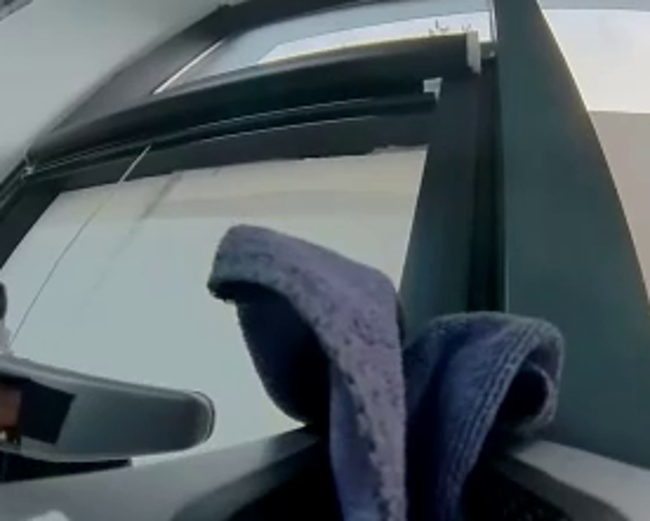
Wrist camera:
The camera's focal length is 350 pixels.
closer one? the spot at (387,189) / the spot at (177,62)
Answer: Looks like the spot at (387,189).
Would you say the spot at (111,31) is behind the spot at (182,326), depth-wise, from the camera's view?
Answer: Yes
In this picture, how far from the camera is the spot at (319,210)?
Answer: 35.6 cm, roughly.
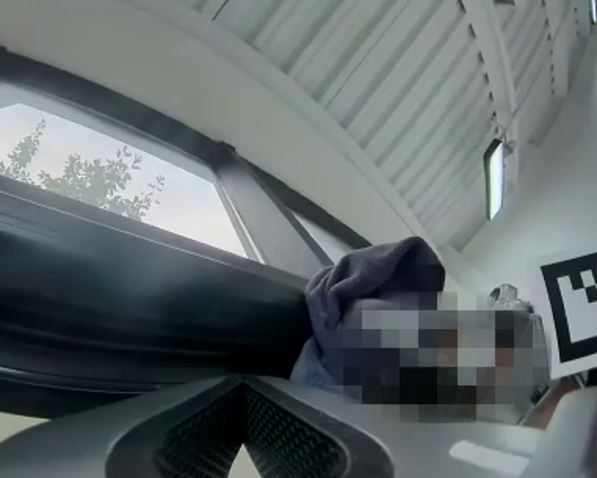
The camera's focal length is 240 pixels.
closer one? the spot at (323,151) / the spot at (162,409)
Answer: Looks like the spot at (162,409).
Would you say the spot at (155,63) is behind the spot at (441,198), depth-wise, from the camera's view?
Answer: No
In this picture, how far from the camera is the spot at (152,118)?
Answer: 69.6 cm, roughly.
